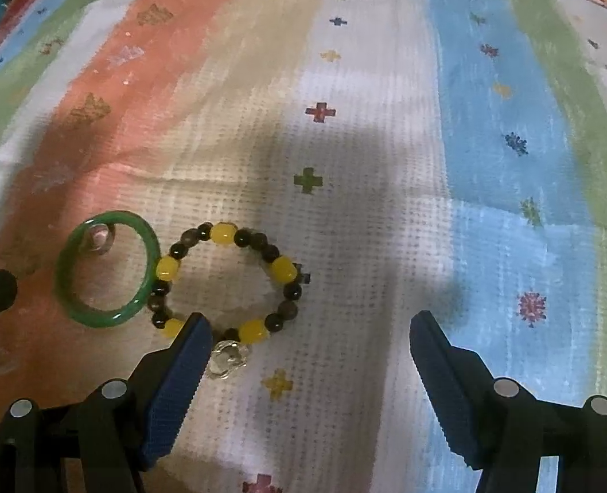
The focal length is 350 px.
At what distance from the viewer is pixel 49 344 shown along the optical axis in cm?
16.7

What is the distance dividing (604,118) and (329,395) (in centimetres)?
33.6

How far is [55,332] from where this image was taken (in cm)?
17.1

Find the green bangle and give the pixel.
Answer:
[107,268]

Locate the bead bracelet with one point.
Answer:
(228, 282)

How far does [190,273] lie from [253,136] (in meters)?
0.095

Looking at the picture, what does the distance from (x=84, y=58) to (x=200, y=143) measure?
19.2cm

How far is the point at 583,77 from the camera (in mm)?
244

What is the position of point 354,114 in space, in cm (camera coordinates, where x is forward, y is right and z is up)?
(21.9, 3.3, 8.7)

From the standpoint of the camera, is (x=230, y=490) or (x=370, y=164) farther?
(x=370, y=164)

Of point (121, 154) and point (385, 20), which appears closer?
point (121, 154)

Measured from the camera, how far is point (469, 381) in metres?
0.079

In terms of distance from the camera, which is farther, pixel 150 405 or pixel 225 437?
pixel 225 437

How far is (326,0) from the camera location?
0.274 metres

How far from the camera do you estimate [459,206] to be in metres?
0.190

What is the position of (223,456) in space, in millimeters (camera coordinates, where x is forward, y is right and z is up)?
(151, -41, -105)

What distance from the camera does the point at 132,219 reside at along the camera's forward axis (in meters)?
0.199

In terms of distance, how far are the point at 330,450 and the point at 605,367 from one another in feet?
0.583

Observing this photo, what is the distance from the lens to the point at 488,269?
176 mm
